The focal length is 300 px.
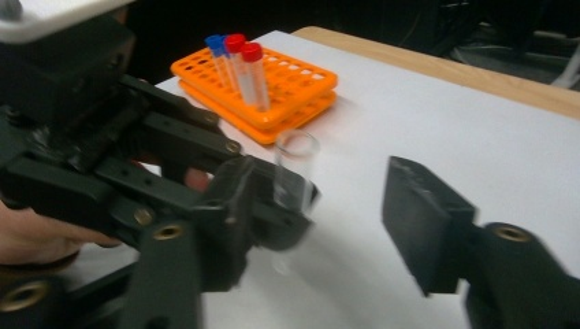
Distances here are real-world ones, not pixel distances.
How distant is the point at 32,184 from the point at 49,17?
5.7 centimetres

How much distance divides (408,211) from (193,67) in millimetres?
428

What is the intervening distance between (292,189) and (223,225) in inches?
2.24

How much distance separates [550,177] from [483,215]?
0.083 metres

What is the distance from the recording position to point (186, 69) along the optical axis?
442mm

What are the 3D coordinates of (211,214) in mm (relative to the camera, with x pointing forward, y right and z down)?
(71, -19, 12)

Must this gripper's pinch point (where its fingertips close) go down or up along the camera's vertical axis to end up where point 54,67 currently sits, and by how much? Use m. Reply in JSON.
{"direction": "up", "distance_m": 0.041}

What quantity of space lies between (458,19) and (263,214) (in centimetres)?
195.5

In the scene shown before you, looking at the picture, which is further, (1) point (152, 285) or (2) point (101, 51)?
(2) point (101, 51)

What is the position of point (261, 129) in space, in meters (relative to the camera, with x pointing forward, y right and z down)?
(0.325, -0.030, -0.038)

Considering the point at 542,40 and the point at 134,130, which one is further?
the point at 542,40

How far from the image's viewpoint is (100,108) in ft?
0.448

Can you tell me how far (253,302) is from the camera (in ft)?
0.740

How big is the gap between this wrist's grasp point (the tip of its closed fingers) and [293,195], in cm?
1.8

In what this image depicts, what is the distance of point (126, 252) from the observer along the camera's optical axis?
0.898 feet

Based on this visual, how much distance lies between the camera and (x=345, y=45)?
570 millimetres

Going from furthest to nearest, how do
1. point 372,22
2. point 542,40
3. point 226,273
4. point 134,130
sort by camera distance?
point 542,40 > point 372,22 > point 134,130 > point 226,273

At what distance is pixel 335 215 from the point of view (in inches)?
10.70

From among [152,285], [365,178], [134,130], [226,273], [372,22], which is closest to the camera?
[152,285]

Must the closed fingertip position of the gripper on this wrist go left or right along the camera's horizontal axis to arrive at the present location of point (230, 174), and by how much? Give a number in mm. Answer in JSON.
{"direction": "left", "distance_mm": 26}

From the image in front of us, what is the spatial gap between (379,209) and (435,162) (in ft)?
0.280

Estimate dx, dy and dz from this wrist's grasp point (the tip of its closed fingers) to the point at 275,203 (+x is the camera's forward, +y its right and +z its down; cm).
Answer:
(2.2, -1.5, 1.1)

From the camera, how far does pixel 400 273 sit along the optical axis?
22.6 cm

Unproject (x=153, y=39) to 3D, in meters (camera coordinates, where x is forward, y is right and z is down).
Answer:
(0.926, -0.424, -0.391)

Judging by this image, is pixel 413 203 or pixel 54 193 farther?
pixel 54 193

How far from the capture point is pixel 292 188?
0.413 feet

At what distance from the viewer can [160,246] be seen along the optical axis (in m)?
0.064
